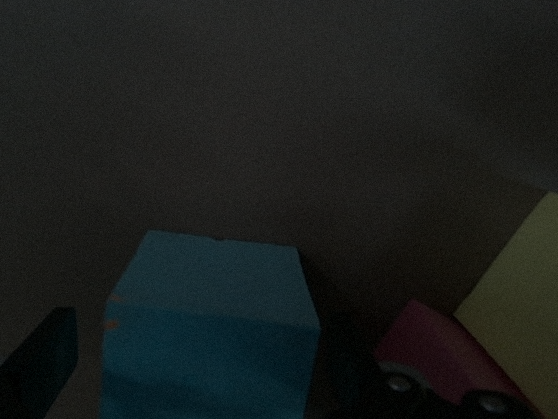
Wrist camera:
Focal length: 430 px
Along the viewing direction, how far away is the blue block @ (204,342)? 4.8 in
